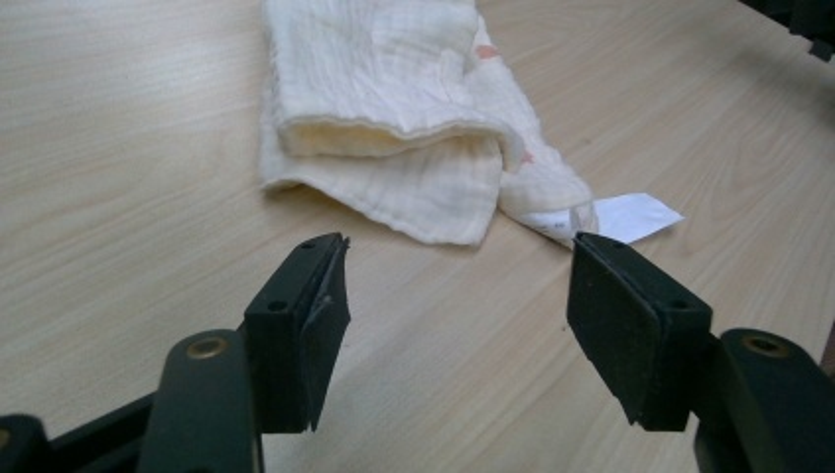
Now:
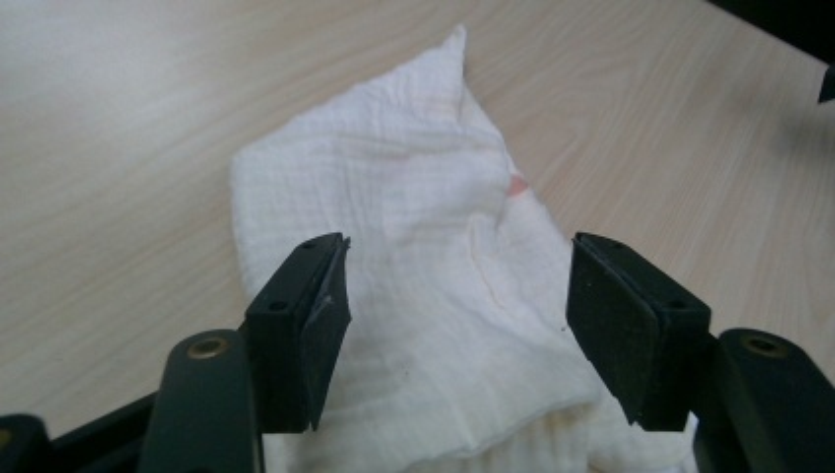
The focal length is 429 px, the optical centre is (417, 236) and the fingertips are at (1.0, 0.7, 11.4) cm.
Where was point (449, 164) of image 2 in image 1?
[430, 7]
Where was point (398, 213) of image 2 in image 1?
[385, 29]
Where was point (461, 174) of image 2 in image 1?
[438, 13]
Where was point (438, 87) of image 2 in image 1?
out of view
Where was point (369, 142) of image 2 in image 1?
out of view
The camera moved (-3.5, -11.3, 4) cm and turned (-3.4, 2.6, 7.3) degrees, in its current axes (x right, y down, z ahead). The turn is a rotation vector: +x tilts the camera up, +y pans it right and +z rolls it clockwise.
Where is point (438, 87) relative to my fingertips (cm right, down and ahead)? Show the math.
In image 1: out of view, so can't triangulate
Depth by eye ≈ 24.6 cm
Right of the camera = (x - centre x) × depth / focal length = (438 - 417) × 24.6 / 429 = 1.2 cm
Down from the camera = (y - centre y) × depth / focal length = (87 - 236) × 24.6 / 429 = -8.5 cm
Offset = (right, down, depth) - fingertips = (1.2, -8.5, 24.6) - (1.0, 0.7, 11.4) = (0.2, -9.2, 13.2) cm
Between the fingers? no
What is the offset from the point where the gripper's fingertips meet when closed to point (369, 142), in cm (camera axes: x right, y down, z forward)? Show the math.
In image 1: out of view, so can't triangulate
Depth by eye ≈ 20.7 cm
Right of the camera = (x - centre x) × depth / focal length = (369 - 417) × 20.7 / 429 = -2.3 cm
Down from the camera = (y - centre y) × depth / focal length = (142 - 236) × 20.7 / 429 = -4.5 cm
Offset = (right, down, depth) - fingertips = (-2.3, -4.5, 20.7) - (1.0, 0.7, 11.4) = (-3.3, -5.2, 9.3) cm
Between the fingers? no
